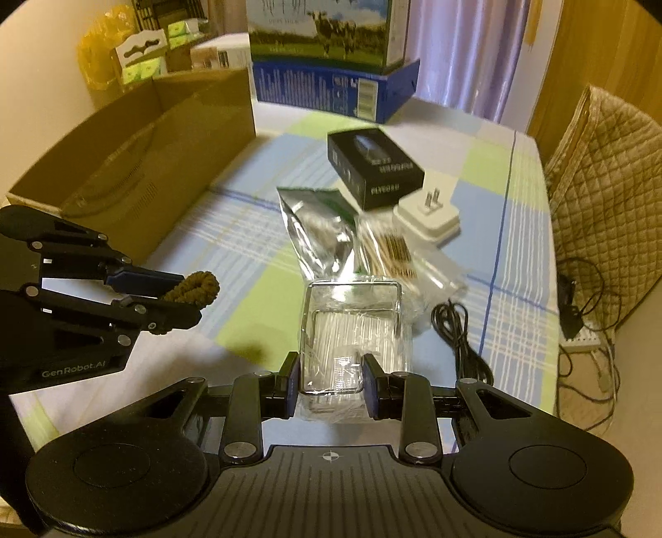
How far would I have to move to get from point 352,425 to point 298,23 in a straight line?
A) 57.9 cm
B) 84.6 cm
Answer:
A) 57.9 cm
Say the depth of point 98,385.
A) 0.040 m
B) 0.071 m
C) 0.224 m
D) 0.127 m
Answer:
C) 0.224 m
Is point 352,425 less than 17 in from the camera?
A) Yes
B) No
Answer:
A) Yes
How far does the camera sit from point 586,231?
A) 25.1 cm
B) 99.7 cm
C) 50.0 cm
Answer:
C) 50.0 cm
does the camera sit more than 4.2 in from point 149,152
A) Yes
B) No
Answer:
A) Yes
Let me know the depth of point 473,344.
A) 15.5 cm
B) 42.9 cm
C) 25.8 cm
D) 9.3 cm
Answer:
C) 25.8 cm
